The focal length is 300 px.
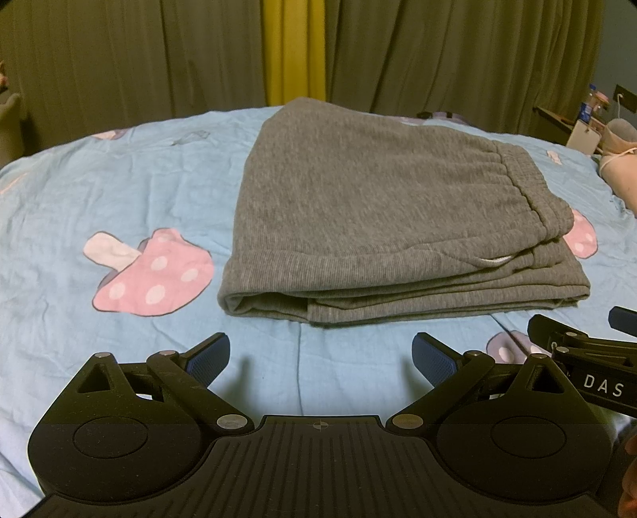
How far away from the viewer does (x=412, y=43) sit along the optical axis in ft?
3.008

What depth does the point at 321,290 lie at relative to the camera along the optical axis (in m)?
0.162

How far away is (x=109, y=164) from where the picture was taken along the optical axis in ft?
1.118

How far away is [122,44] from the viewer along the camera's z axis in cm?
76.4

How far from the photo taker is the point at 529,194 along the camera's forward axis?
0.633 feet

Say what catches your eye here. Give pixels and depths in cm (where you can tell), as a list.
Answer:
- grey pants (370, 210)
- light blue bedsheet (119, 199): 27.2 cm

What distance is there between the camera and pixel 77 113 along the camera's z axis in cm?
91.7

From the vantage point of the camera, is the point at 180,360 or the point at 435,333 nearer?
the point at 180,360

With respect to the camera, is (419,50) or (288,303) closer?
(288,303)

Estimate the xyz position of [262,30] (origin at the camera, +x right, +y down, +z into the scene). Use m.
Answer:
(-0.189, -0.862, 0.833)

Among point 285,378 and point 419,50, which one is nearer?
point 285,378

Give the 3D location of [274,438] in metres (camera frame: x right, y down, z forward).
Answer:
(-0.008, 0.037, 0.056)

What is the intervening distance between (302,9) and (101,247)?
1.052 meters

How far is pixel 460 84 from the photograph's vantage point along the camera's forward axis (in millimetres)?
1021

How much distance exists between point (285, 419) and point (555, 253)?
9.26 inches

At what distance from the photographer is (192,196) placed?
0.273 meters

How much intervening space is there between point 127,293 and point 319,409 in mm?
154

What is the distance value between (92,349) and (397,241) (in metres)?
0.210
